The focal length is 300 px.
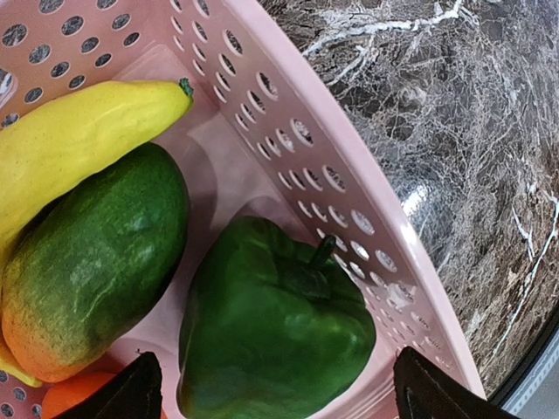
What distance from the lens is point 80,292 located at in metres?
0.082

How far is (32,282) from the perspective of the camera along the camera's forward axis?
3.15 inches

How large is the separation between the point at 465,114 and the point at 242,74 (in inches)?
6.54

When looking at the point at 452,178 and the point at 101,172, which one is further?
the point at 452,178

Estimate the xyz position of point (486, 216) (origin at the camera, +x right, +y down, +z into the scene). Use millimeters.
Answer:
(156, 4, 180)

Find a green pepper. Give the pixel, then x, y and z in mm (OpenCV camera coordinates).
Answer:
(271, 323), at (0, 33, 83)

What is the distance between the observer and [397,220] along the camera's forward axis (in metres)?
0.067

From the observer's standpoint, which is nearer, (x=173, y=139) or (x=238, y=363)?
(x=238, y=363)

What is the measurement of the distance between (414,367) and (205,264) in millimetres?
84

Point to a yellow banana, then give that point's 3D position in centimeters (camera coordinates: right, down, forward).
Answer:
[79,131], at (-5.4, -2.2, 7.1)

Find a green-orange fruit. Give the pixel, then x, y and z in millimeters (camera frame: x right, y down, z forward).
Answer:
(87, 262), at (-59, 17, 83)

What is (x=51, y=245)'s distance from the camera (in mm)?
82

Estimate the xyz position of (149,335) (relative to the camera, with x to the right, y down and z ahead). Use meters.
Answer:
(-0.064, 0.065, 0.139)

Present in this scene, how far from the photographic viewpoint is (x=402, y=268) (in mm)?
76

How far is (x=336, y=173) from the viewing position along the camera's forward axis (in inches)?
2.94

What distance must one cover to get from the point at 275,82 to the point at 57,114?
62 millimetres

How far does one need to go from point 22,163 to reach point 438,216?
20.6 centimetres

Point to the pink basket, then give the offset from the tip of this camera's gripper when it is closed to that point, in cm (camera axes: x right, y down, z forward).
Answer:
(349,148), offset (1.4, -6.7, -2.9)

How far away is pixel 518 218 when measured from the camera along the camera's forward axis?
0.621 ft

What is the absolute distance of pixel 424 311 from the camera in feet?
0.266

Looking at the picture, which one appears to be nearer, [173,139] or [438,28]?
[173,139]
